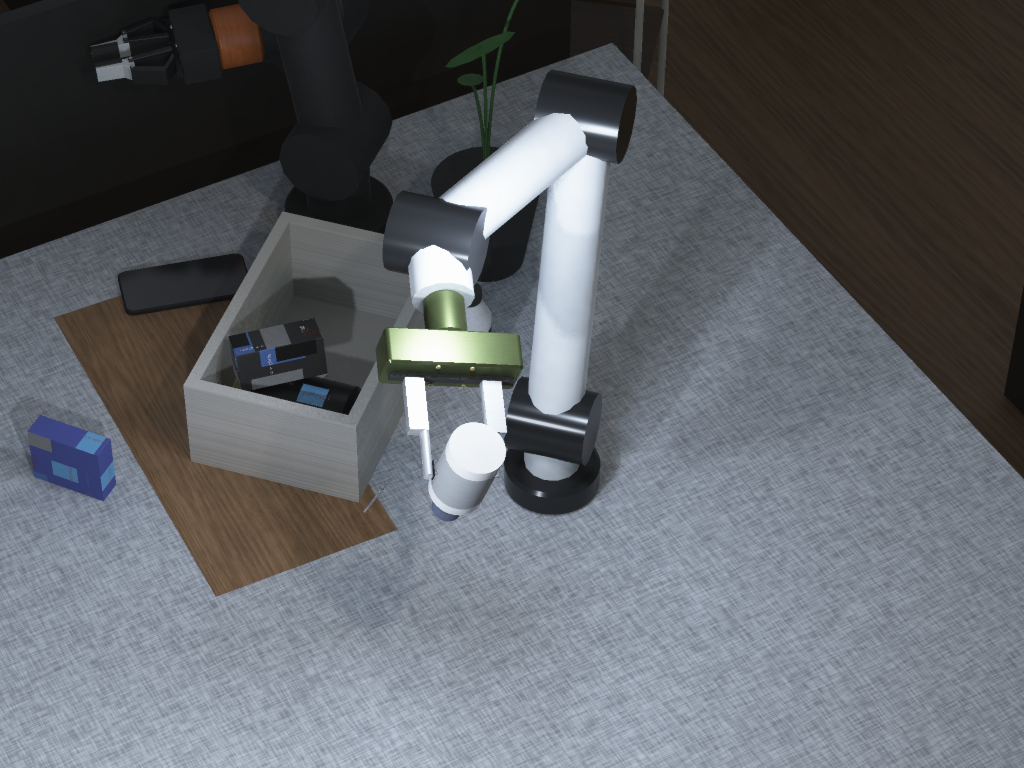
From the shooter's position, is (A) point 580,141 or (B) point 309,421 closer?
(A) point 580,141

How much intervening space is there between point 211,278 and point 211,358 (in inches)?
10.79

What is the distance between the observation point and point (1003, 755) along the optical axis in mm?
2998

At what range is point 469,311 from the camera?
10.820ft

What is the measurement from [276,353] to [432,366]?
1.384 ft

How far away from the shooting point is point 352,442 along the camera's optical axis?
10.409 feet

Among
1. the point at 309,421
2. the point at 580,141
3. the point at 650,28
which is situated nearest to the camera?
the point at 580,141

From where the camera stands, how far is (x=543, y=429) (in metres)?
3.16

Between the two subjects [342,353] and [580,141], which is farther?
[342,353]

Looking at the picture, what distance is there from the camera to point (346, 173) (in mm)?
3422

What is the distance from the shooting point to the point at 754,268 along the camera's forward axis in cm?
351.4

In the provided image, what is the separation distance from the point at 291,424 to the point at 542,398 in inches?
10.85

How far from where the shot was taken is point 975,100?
5.03 meters

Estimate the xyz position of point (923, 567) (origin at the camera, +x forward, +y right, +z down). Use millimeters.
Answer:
(3179, 446, 199)

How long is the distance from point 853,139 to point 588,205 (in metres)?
2.00

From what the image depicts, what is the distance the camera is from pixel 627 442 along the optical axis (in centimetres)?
330.8

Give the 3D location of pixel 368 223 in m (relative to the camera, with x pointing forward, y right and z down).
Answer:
(3.513, -0.172, -0.192)
